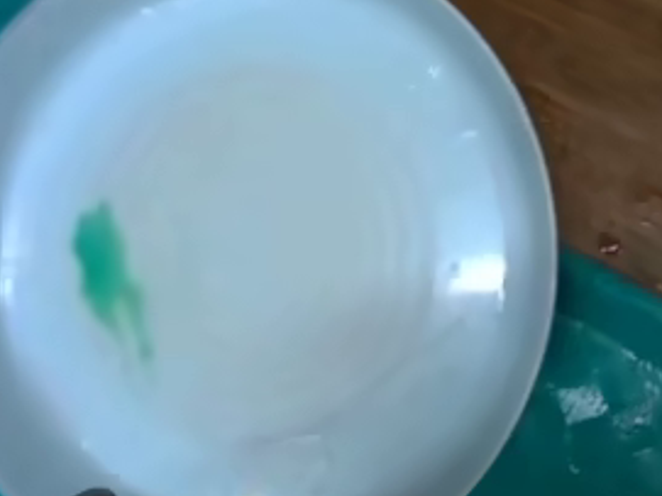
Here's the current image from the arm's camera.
How distant is the spot at pixel x=494, y=375 from the spot at pixel x=160, y=269 in inches? No need to be exact. Tell me briefly.

Just about 4 inches.

At what distance from the camera does the spot at pixel x=560, y=101 appear in inches? No need to be exact. Tell me briefly.

It's 10 inches away.

Tell me how far into the scene the spot at pixel x=160, y=269 sits, measured from the camera. I need it in inches. No need to be exact. Tell me briefly.

I'd say 11 inches.

Compute the depth of the spot at pixel x=335, y=485 in camera coordinates. I need it in inches. No need to be exact. Tell me briefly.

About 10 inches.

For this image, determine the depth of the spot at pixel x=526, y=147. I need it in inches. No need to be exact. Tell me briefly.

9 inches.

So how far is the spot at pixel x=526, y=147 from the spot at pixel x=597, y=35 in inches? No need to be exact. Tell me briefly.

It's about 2 inches.

Looking at this photo, what's the depth of the spot at pixel x=597, y=35 in inches? No need to be exact. Tell me briefly.

Roughly 9 inches.

Can you estimate how far the spot at pixel x=572, y=289 is from the spot at pixel x=335, y=485 in inches? No need to be exact. Tell me briefly.

Looks like 4 inches.

